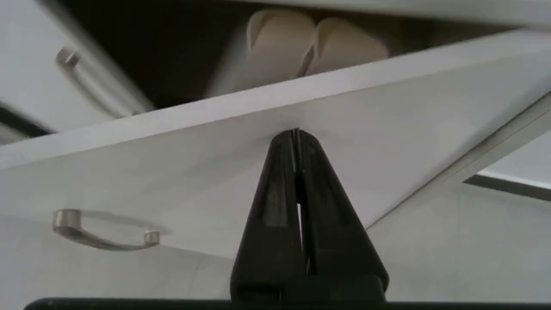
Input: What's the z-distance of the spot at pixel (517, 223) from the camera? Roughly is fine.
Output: Approximately 31 inches.
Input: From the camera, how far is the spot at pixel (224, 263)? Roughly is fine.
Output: Looks like 35 inches.
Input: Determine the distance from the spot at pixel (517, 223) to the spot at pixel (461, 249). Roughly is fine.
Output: Just about 7 inches.
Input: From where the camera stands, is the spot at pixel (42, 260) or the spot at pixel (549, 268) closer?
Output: Should be the spot at pixel (549, 268).
